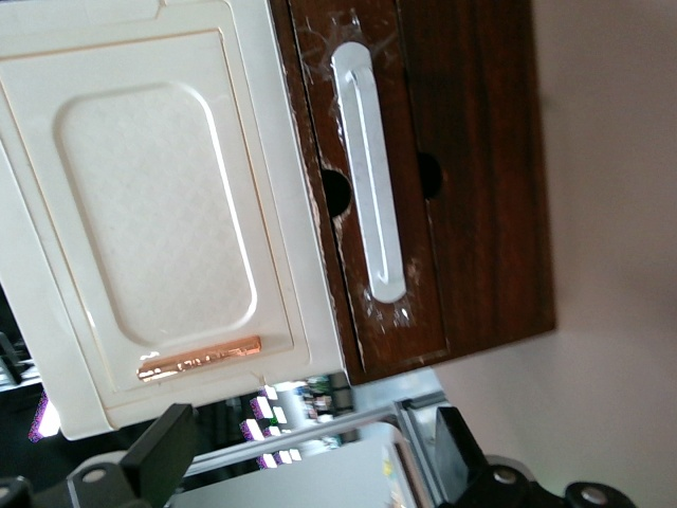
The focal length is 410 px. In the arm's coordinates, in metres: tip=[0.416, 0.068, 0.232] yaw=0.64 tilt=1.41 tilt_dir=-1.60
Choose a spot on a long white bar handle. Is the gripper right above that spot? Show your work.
Long white bar handle: at (368, 175)
Spot straight below the gripper: right of the picture
Gap right in the picture ≈ -0.167 m
Gap up in the picture ≈ -0.079 m
Picture right, in the arm's axes = (cos(yaw), sin(yaw)) = (cos(0.64), sin(0.64)) = (0.802, 0.597)
Picture up, in the arm's axes = (-sin(yaw), cos(yaw)) = (-0.597, 0.802)
Move = gap right × picture right + gap up × picture up = -0.167 × (0.802, 0.597) + (-0.079) × (-0.597, 0.802) = (-0.087, -0.163) m
New position = tip + move = (0.416, 0.068) + (-0.087, -0.163) = (0.329, -0.095) m
Length of the move = √((-0.087)² + (-0.163)²) = 0.185 m
Lined up (within 0.02 m)? 0.185 ≥ 0.02, so no
